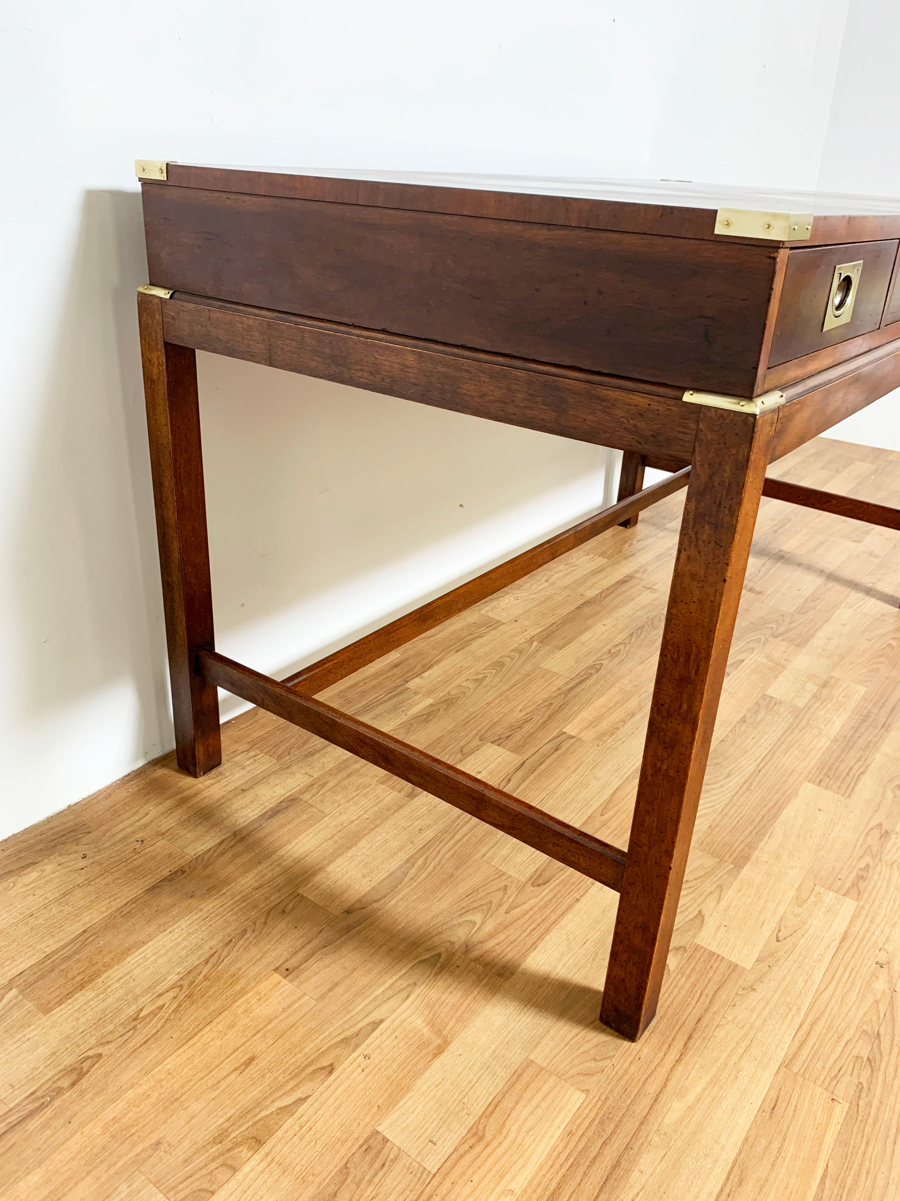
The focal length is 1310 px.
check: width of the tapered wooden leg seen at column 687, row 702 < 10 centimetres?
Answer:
yep
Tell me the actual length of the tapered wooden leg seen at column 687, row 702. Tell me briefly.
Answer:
Estimated 55.7 centimetres.
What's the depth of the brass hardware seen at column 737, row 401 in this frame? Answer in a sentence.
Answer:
It's 104.5 centimetres away.
